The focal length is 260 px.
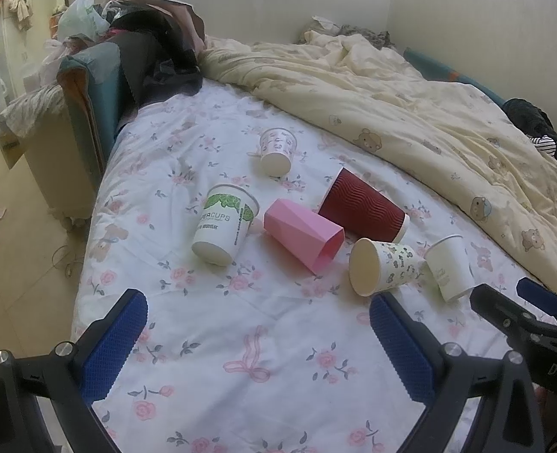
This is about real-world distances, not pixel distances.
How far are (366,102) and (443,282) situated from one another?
1.527 ft

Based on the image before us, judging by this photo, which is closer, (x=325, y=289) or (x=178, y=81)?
(x=325, y=289)

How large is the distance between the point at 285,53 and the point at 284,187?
93.5 centimetres

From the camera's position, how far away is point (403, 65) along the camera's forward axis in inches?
40.46

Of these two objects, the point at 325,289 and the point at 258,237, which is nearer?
the point at 325,289

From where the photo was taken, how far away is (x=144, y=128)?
1.564 ft

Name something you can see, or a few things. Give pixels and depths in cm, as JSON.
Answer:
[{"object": "cartoon-print cup", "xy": [382, 266], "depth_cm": 27.6}, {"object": "dark red ribbed cup", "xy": [360, 212], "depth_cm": 35.9}, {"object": "small patterned cup", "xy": [278, 150], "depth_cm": 42.7}, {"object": "teal chair", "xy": [93, 84], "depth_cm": 33.0}, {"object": "cream bear-print duvet", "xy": [427, 114], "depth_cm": 69.7}, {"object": "pink faceted cup", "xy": [301, 234], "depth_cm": 31.2}]

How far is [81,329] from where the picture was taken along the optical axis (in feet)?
0.668

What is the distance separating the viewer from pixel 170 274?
0.293m

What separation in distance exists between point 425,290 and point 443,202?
232mm

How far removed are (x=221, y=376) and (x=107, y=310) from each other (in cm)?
13.8

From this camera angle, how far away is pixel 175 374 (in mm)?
214

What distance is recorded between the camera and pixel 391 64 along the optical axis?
3.207 feet

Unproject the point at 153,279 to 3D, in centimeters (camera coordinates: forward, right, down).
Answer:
(28.2, -14.6, 6.3)

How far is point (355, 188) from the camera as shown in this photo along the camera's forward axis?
1.176ft

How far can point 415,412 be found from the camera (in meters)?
0.204

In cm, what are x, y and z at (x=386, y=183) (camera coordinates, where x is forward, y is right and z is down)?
(47.9, 21.1, -8.2)

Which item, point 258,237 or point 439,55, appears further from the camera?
point 439,55
